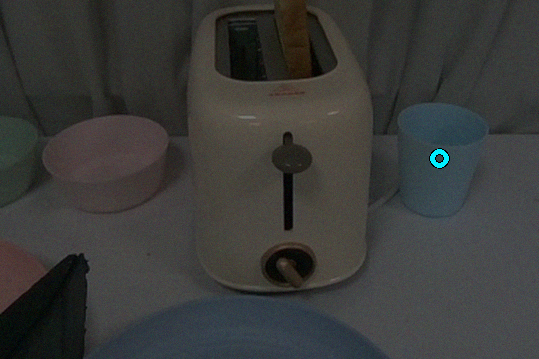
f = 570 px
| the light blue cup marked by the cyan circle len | 0.101 metres. |
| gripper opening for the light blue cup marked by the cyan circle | 0.065 metres. |
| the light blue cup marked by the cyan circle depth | 0.467 metres. |
